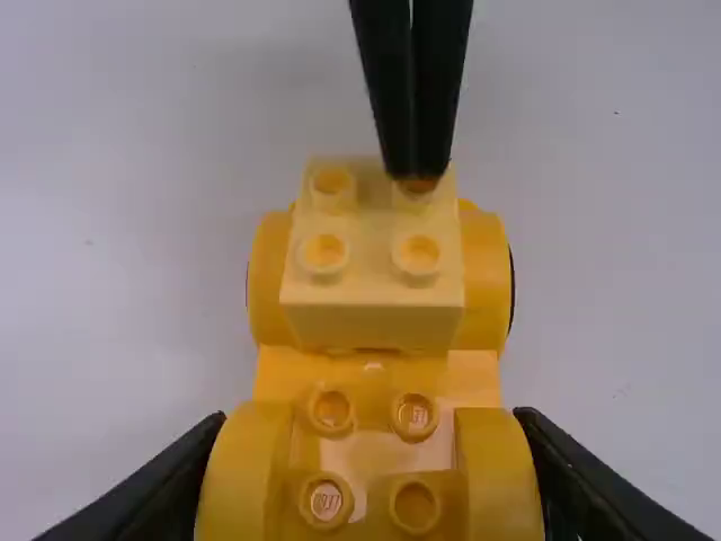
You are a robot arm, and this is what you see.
Query: Distance to pixel (607, 370) exceeds distance to the pale yellow block @ (372, 285) by how much? Give it in inches.
Result: Something like 1.2 inches.
Query: Given pixel (667, 513) and pixel (553, 241), return the one farther from the camera.
Result: It would be pixel (553, 241).
Query: Quick one: pixel (518, 399) nearer the lens than pixel (655, 52)? True or false?
Result: true
Query: How far back from the lens is pixel (522, 195)? Give it in inches.
Result: Pixel (522, 195) sits about 5.5 inches away.
Query: If I'm looking through this camera, how far away is pixel (338, 150)? Give it in inches.
Result: It's roughly 6.0 inches from the lens.
